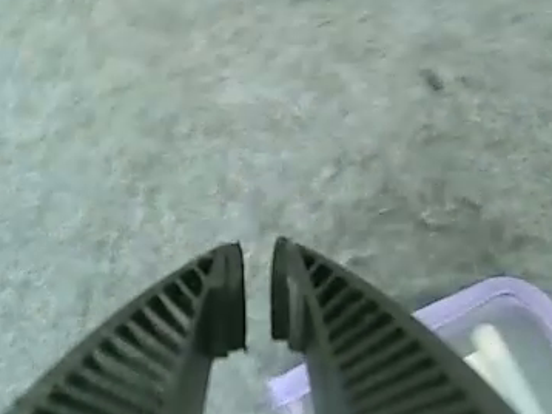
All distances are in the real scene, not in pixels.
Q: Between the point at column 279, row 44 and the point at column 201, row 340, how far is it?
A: Just about 20.5 centimeters.
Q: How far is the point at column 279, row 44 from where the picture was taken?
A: Its depth is about 29.7 centimeters.
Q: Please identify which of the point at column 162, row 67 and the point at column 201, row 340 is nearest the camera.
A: The point at column 201, row 340.
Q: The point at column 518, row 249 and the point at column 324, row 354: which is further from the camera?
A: The point at column 518, row 249 is deeper.
